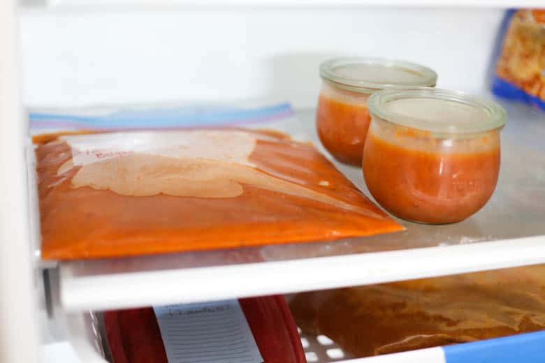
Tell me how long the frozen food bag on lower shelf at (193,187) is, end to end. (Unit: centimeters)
around 23.6 centimeters

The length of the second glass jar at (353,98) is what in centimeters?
around 8.2 centimeters

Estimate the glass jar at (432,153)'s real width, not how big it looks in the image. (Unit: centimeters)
around 8.7 centimeters

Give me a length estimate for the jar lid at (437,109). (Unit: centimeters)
around 9.4 centimeters

